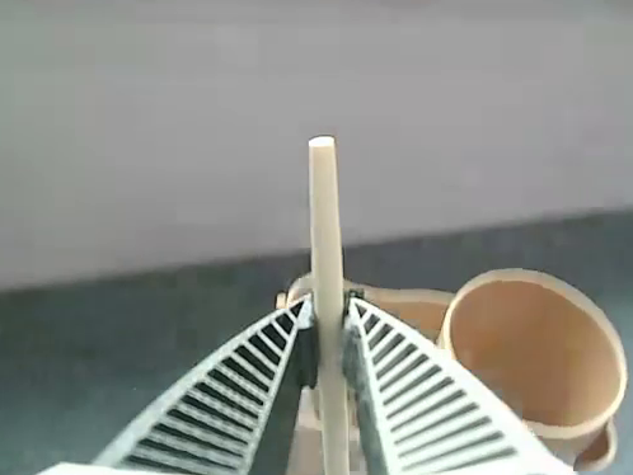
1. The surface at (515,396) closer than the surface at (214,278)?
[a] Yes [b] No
[a] Yes
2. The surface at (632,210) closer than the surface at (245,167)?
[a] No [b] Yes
[a] No
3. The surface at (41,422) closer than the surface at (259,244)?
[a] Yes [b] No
[a] Yes
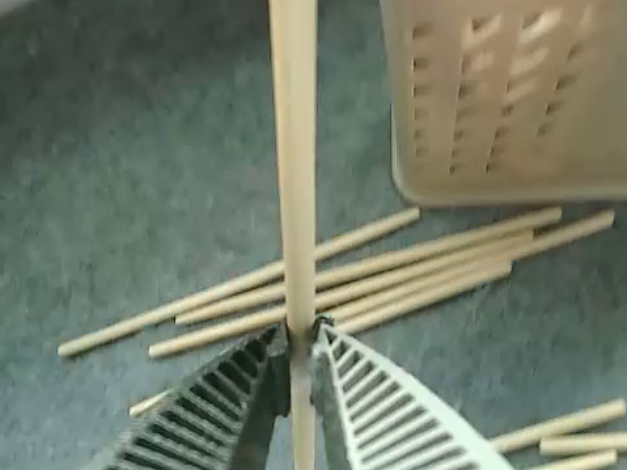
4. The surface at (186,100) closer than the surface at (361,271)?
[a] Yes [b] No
[b] No
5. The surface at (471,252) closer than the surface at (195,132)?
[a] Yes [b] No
[a] Yes
